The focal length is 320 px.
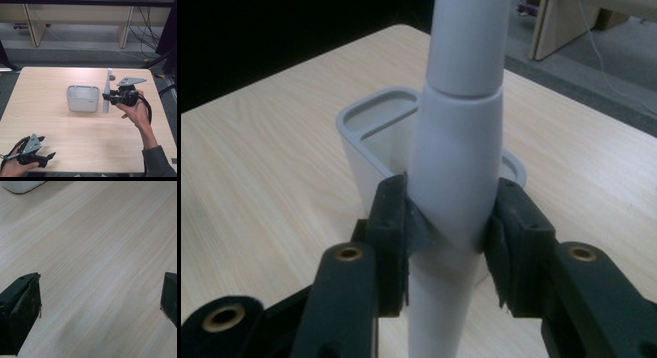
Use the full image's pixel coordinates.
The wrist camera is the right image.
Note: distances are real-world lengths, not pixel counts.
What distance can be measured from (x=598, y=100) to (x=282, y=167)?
1565 millimetres

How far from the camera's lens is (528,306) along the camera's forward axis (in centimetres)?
7.8

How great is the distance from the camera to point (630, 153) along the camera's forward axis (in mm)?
377

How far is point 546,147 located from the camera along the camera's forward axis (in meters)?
0.390

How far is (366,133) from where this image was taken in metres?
0.244

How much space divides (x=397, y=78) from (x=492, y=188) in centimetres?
44.7

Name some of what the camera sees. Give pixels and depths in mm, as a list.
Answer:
- open-topped box (374,122): 251 mm
- handle (458,149): 77 mm

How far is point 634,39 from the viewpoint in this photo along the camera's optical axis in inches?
73.79

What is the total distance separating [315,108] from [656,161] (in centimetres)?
43.5

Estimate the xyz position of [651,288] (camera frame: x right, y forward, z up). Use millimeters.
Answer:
(196, 272, -92)

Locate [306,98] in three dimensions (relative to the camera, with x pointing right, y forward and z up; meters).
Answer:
(-0.166, 0.476, 0.118)

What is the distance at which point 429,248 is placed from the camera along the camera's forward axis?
9.4 cm

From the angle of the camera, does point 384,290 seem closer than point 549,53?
Yes

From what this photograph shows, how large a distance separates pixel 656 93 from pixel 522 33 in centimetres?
82.2

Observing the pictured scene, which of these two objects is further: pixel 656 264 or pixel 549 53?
pixel 549 53

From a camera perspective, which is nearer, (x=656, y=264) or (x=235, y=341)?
(x=235, y=341)

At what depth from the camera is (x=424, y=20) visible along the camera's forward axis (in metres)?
1.467

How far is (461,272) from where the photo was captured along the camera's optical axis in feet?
0.334
